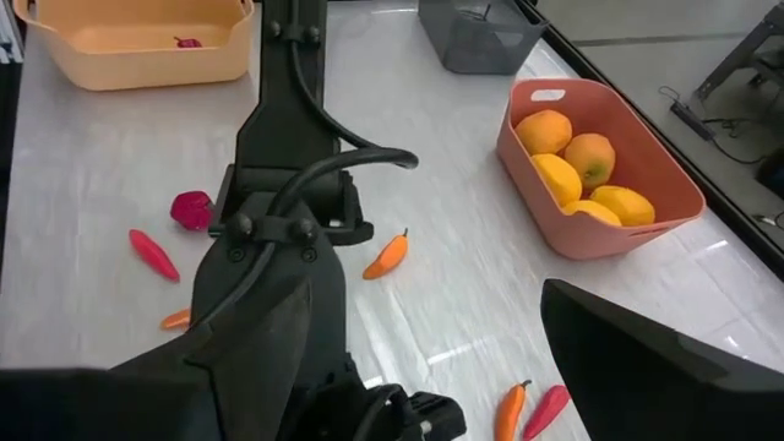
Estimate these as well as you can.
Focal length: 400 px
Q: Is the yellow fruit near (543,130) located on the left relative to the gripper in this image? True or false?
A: False.
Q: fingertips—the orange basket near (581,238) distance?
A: 30.7 cm.
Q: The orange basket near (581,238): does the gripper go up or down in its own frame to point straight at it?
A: Down.
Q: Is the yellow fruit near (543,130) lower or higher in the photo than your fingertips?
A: Higher.
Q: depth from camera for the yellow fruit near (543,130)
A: 44.4 cm.
